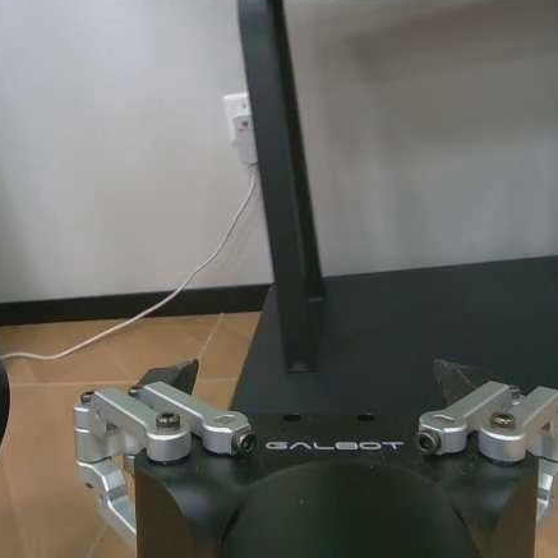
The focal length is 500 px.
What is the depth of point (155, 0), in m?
0.852
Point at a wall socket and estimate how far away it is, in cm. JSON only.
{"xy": [238, 105], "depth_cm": 89.2}
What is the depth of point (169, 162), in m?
0.962
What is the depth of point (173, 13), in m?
0.855
